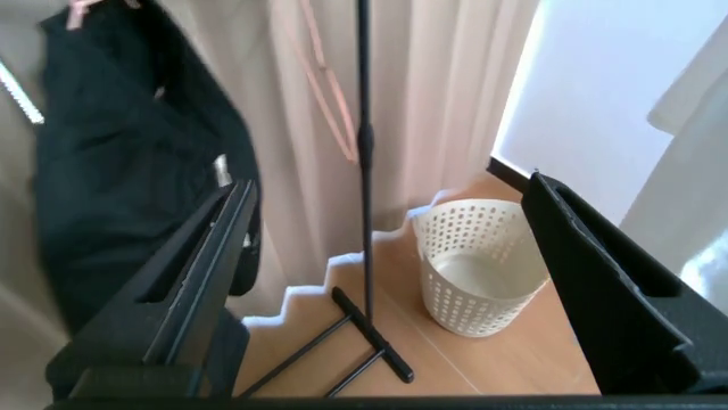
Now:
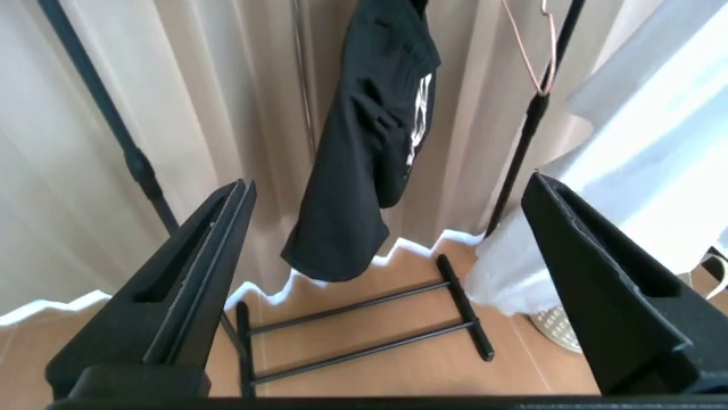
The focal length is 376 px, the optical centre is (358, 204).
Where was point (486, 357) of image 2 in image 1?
[407, 379]
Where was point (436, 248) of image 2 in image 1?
[328, 282]
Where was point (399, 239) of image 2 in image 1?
[287, 287]
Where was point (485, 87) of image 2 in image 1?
[314, 116]
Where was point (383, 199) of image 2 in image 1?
[230, 290]
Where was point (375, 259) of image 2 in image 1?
[268, 318]
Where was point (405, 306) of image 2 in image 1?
[314, 359]
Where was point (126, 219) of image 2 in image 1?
out of view
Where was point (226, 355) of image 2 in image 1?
out of view
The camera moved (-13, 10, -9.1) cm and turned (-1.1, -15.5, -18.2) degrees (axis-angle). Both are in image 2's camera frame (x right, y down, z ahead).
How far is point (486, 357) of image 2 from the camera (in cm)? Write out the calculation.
In image 1: (407, 379)
Lens distortion: small
With the camera's turn undone = (407, 379) rotated by (1.1, 15.5, 18.2) degrees = (453, 403)
Disparity in y = 403 − 357 = 46 px
Pixels from centre = 403 − 204 = 199 px
Depth = (focal length × move down − pixels from centre × move ahead) / disparity = (376 × 10 − 199 × (-9.1)) / 46 = (3760 − (-1810.9)) / 46 = 5570.9 / 46 = 121.1 cm
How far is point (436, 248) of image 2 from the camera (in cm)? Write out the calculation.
In image 1: (328, 282)
Lens distortion: small
With the camera's turn undone = (328, 282) rotated by (1.1, 15.5, 18.2) degrees = (407, 278)
Disparity in y = 278 − 248 = 30 px
Pixels from centre = 278 − 204 = 74 px
Depth = (focal length × move down − pixels from centre × move ahead) / disparity = (376 × 10 − 74 × (-9.1)) / 30 = (3760 − (-673.4)) / 30 = 4433.4 / 30 = 147.8 cm
